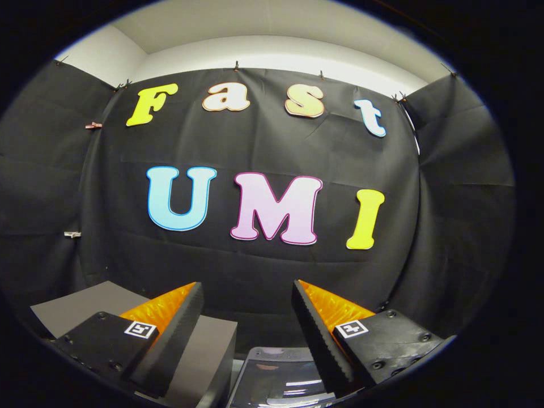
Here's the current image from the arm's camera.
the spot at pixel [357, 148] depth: 642 mm
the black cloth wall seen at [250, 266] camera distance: 622 mm
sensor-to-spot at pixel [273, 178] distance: 612 mm
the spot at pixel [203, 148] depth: 597 mm
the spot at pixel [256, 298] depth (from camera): 618 mm
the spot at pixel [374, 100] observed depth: 639 mm
